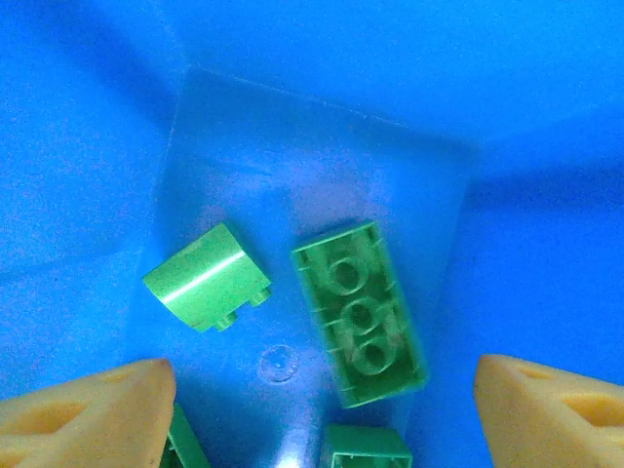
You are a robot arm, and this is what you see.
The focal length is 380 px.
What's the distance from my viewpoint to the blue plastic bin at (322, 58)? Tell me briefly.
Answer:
About 0.115m.
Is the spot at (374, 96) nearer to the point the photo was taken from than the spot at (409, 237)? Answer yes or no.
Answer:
yes
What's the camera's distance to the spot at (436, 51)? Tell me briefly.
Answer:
Close to 0.098m.
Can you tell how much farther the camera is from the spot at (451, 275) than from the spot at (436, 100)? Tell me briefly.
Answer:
Something like 0.035m.
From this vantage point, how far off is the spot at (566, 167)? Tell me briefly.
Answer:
0.117m or so.
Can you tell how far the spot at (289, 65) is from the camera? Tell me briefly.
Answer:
The spot at (289, 65) sits about 0.125m away.
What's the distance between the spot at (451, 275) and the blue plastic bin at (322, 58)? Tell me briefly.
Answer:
That's roughly 0.102m.
